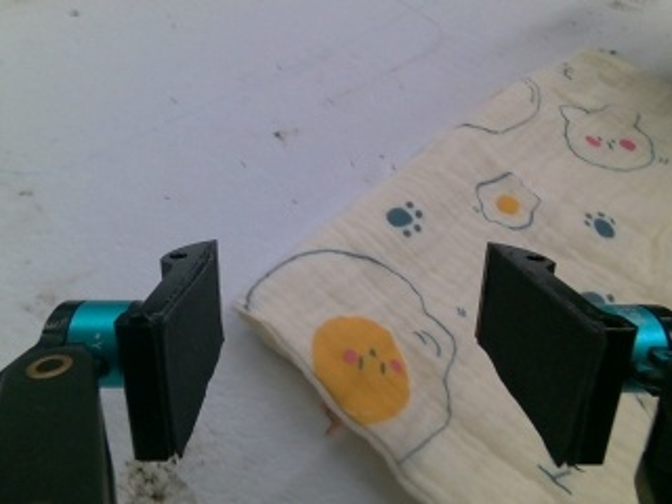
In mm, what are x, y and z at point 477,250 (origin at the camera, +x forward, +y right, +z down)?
(199, 60, 0)

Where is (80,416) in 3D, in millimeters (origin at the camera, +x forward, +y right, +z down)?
(54, -31, 20)

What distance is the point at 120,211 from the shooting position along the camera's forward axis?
0.182m

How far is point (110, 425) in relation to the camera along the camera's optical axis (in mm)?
132

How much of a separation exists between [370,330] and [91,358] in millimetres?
109

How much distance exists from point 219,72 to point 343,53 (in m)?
0.078

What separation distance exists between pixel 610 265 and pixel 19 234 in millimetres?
246

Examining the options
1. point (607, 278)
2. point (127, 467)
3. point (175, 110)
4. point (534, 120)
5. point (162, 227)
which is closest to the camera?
point (127, 467)

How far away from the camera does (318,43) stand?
28.1 cm

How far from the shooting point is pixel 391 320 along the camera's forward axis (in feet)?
0.563

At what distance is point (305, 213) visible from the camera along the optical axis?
19.9 centimetres

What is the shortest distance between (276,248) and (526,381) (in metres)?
0.117

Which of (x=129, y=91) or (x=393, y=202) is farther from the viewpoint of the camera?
(x=129, y=91)

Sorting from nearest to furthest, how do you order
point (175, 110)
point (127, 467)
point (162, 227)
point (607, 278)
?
point (127, 467) < point (162, 227) < point (607, 278) < point (175, 110)

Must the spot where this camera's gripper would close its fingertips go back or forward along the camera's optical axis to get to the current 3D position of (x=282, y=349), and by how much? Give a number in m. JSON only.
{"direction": "forward", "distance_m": 0.036}

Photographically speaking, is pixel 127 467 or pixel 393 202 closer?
pixel 127 467

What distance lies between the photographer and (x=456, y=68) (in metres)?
0.289

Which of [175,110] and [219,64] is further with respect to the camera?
[219,64]

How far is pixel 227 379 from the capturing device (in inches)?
5.97

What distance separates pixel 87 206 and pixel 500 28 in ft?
0.987

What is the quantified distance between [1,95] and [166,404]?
0.716ft

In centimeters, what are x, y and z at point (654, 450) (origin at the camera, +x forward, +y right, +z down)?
(7.0, 4.7, 2.9)

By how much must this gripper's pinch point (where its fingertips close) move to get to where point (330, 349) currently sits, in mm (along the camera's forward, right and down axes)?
(37, -4, 25)

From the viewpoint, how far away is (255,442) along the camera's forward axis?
0.142 meters

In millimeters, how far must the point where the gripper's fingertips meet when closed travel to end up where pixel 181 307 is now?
47

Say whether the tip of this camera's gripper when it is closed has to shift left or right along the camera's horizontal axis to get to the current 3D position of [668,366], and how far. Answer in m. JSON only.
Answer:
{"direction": "right", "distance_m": 0.046}

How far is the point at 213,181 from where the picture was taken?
0.658 ft
